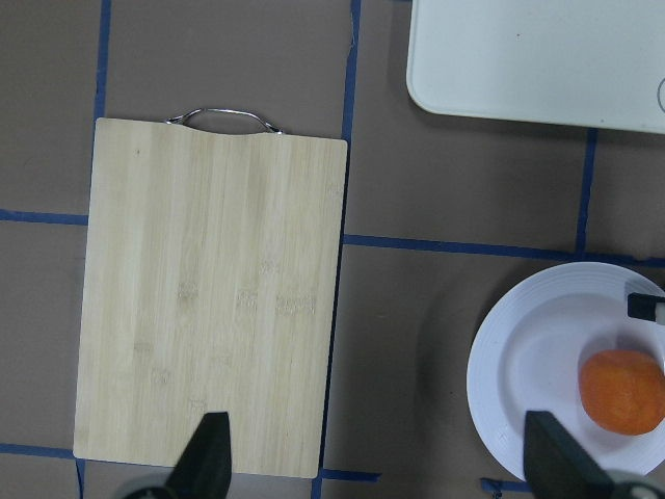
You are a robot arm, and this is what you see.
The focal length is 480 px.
* **the orange left-right offset from the fingertips:** 24 cm right
* **the plate at (562, 316) horizontal offset from tool tip:** 21 cm right
* **remaining stroke from the jaw tips to the plate at (562, 316):** 31 cm
* **forward distance from the gripper tips along the gripper's axis to the orange:** 26 cm
